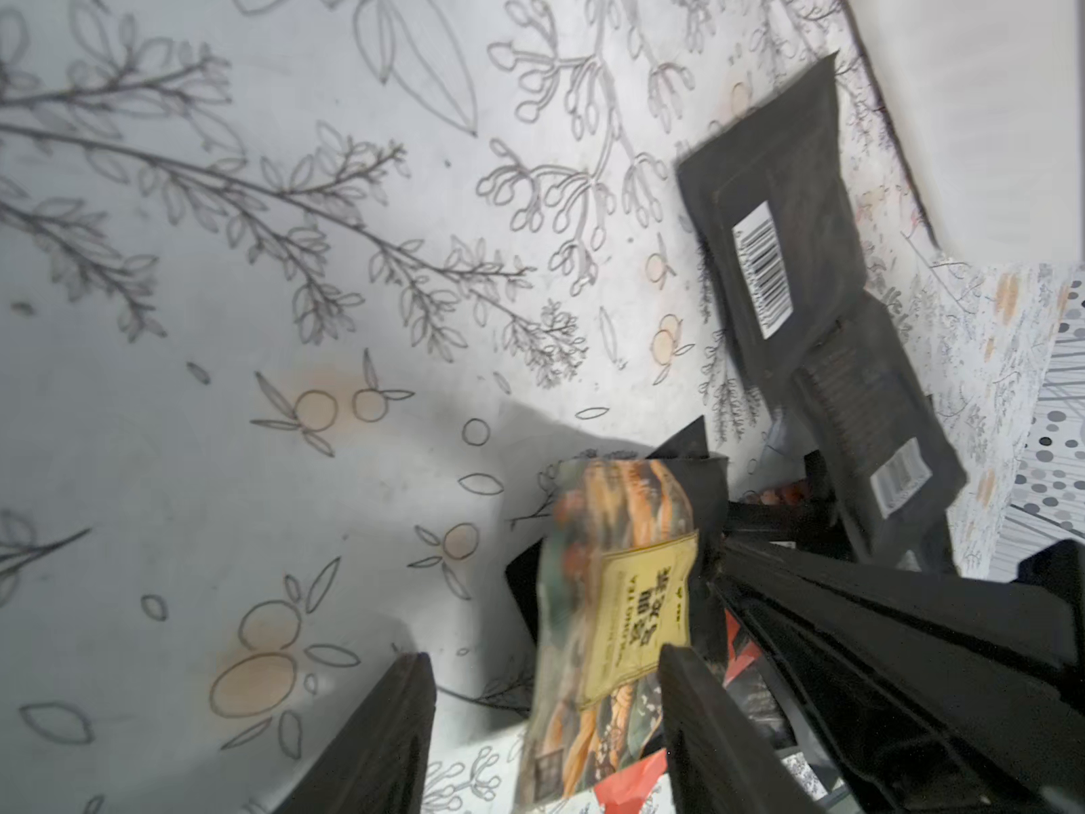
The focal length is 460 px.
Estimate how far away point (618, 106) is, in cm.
10.6
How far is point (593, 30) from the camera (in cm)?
9.9
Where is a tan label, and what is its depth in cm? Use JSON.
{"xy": [641, 620], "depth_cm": 11.9}
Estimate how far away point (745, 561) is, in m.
0.139
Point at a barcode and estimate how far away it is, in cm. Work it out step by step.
Location: (755, 230)
Endpoints: (749, 214), (778, 329)
Span in pixels = sqrt((778 - 749)^2 + (329 - 214)^2) = 119 px
Real span ≈ 3.6 cm
Distance from the camera = focal length * real span / span in pixels = 460 * 3.6 / 119 = 13.9 cm
